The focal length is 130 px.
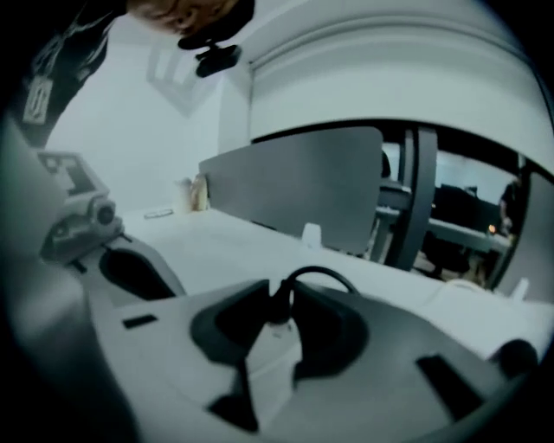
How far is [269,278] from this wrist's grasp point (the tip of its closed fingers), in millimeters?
107

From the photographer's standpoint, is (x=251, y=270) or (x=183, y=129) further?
(x=183, y=129)

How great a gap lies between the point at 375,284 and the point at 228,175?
53.1 cm

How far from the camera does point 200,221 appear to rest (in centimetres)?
44.1

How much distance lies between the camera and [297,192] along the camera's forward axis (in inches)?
11.62

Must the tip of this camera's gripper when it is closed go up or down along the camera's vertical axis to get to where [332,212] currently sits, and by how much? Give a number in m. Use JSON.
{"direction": "up", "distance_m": 0.068}

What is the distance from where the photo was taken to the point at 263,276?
20.7 cm

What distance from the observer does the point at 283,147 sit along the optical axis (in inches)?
11.27

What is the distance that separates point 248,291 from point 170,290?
0.240 ft

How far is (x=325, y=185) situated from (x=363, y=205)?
8.1 centimetres

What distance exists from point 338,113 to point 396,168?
332 millimetres

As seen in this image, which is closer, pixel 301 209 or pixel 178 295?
pixel 178 295

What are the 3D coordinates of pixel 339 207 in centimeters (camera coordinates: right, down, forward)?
(11.7, -2.5, 24.2)

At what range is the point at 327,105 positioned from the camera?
16.91 inches

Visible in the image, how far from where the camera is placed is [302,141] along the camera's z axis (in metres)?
0.254

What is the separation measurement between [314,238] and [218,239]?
243 millimetres

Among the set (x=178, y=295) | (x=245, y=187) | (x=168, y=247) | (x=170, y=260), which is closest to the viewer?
(x=178, y=295)

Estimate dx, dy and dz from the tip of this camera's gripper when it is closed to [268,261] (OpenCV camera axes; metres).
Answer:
(-0.014, 0.029, 0.141)

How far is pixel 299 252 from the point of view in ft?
0.925

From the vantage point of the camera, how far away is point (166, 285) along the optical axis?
0.086 meters

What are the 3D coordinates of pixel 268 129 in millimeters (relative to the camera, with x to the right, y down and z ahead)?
(-62, -509, 649)

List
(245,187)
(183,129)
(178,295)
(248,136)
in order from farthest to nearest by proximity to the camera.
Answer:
(183,129)
(248,136)
(245,187)
(178,295)

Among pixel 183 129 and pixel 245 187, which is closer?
pixel 245 187

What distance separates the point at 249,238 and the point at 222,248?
0.079m

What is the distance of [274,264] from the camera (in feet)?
0.789

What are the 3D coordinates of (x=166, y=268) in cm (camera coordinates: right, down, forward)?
(-11.3, 4.9, 10.2)

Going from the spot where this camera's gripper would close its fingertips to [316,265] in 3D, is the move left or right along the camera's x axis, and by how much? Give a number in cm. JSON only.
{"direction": "right", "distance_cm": 7.7}
